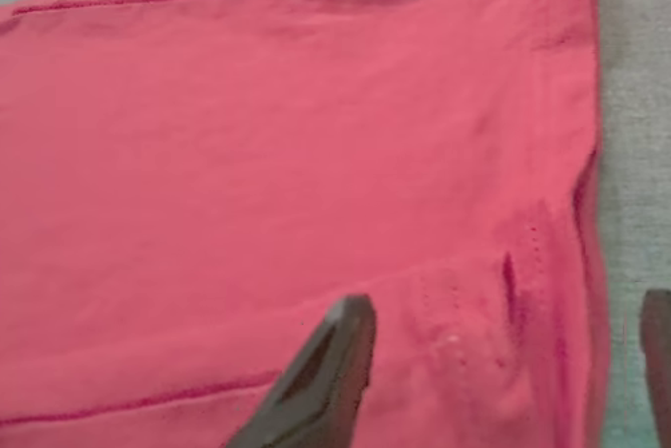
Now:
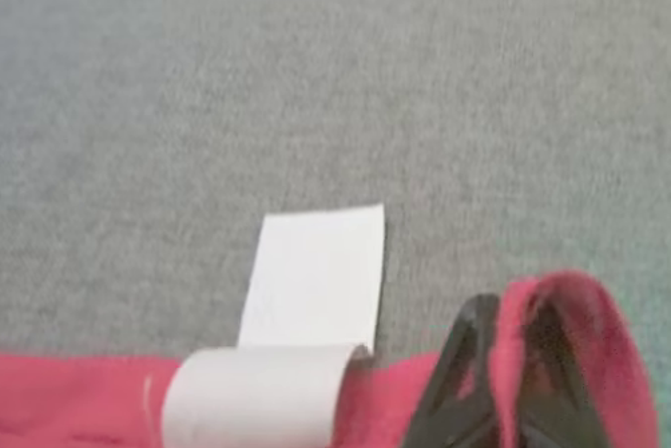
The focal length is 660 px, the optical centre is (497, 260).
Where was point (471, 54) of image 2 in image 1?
out of view
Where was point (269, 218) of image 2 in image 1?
out of view
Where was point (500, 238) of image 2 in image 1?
out of view
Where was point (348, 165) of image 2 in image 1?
out of view
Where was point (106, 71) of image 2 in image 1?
out of view
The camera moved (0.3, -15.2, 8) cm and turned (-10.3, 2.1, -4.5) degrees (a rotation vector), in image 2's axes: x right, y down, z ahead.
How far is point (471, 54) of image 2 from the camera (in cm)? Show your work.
In image 1: out of view, so can't triangulate
Estimated depth ≈ 16.1 cm
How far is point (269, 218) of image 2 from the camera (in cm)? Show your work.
In image 1: out of view, so can't triangulate
Estimated depth ≈ 13.5 cm
